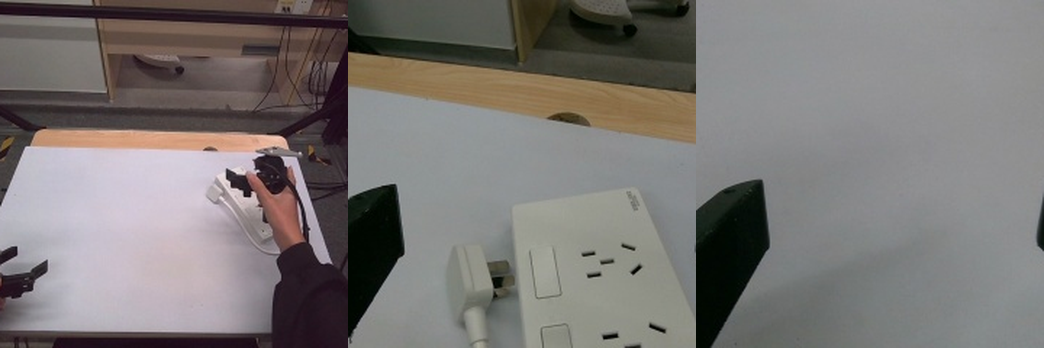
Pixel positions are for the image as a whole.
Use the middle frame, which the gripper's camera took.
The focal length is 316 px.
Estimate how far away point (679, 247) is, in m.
0.203
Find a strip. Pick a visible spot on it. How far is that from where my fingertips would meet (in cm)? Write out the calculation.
Where the fingertips would meet: at (545, 192), depth: about 11.2 cm
Strip: at (605, 276), depth: about 17.2 cm
Ahead = object depth - fingertip depth = 17.2 - 11.2 = 6.0 cm
Right of the fingertips: about 3.8 cm
Down from the fingertips: about 4.9 cm
Total distance = sqrt(ahead^2 + right^2 + down^2) = sqrt(6.0^2 + 3.8^2 + 4.9^2) = 8.6 cm
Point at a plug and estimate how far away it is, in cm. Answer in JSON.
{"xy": [473, 283], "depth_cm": 16.7}
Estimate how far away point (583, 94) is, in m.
0.351
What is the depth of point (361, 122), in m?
0.324
